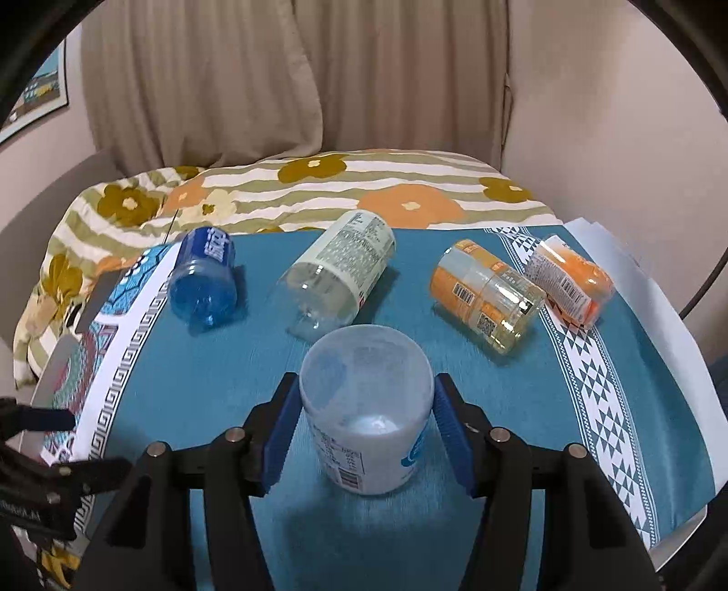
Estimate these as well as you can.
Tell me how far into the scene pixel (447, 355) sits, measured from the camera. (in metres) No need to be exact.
~0.21 m.
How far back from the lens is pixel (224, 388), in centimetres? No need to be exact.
~19 cm.
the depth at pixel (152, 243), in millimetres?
~718 mm.
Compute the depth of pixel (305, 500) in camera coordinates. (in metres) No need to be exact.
~0.14 m.
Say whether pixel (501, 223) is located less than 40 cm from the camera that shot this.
No.
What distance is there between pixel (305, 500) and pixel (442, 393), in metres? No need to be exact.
~0.11 m.
